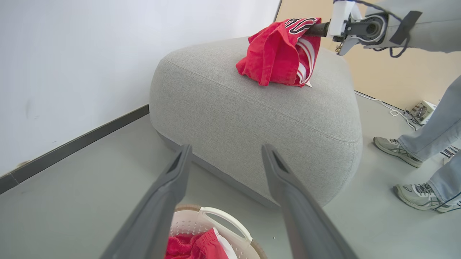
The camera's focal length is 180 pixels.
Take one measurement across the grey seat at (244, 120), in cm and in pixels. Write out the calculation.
True span ≈ 52.8 cm
Edge pixels: (149, 107), (361, 136)
Span in the image = √((361 − 149)² + (136 − 107)²) = 214 px
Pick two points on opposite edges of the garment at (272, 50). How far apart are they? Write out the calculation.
True span ≈ 15.0 cm
Edge pixels: (247, 50), (317, 52)
Span in the image = √((317 − 247)² + (52 − 50)²) = 70 px
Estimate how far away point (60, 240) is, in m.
0.36
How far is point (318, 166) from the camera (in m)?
0.34
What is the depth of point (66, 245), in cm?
35.6
